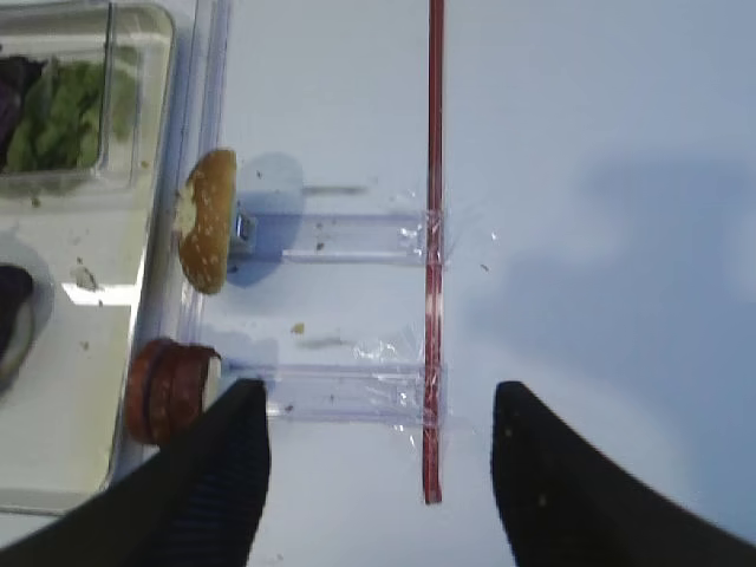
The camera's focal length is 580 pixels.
Question: how far ahead along the gripper direction is the red strip
1: 18.6 centimetres 2: 30.7 centimetres
Answer: 1

Question: gripper has to go right for the red strip?
1: No 2: Yes
Answer: 2

Question: Which direction, up or down in its own view, must the hand go to point right at the red strip?
1: down 2: up
Answer: 1

